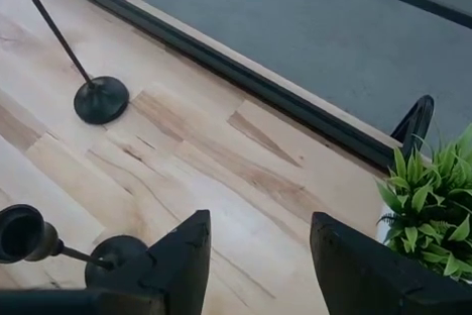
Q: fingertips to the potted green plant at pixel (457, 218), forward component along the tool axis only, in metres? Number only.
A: 0.090
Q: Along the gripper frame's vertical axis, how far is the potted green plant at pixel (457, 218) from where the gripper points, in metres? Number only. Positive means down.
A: 0.049
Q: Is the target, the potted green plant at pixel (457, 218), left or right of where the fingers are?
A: right
